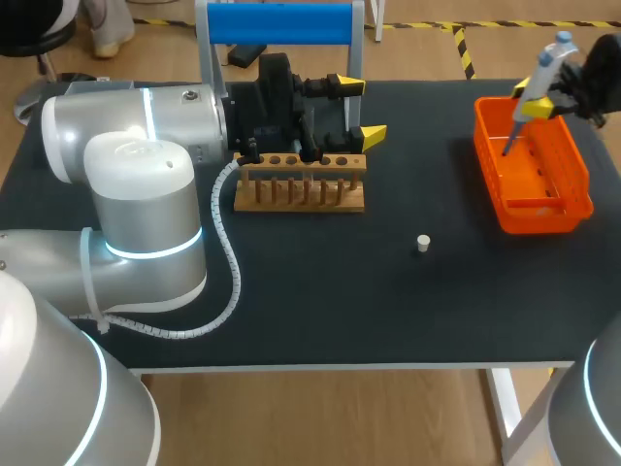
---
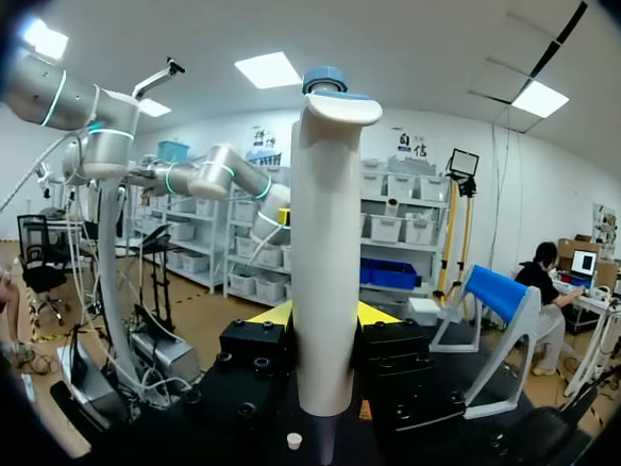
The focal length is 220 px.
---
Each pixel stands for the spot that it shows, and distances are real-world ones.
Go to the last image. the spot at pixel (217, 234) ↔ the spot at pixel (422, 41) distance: 319 cm
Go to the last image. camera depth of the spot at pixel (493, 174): 203 cm
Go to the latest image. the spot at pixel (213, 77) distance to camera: 208 cm
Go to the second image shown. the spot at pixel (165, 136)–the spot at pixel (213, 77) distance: 254 cm
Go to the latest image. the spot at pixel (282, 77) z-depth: 207 cm
